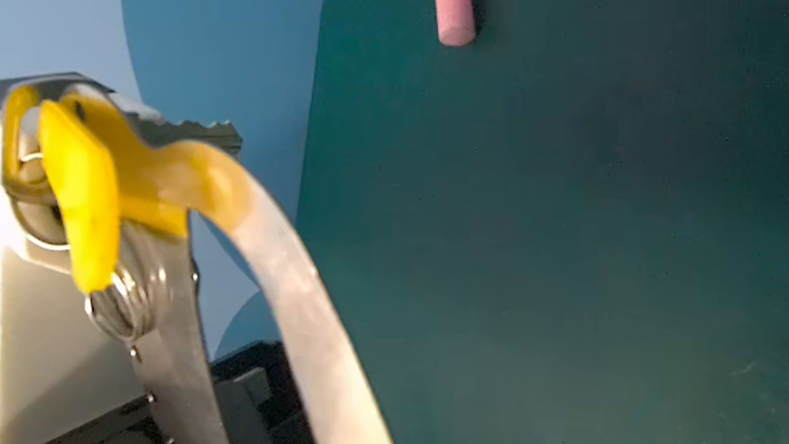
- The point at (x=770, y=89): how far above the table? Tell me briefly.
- It's 0.0 centimetres up.
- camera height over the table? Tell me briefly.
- The camera is at 24.9 centimetres.
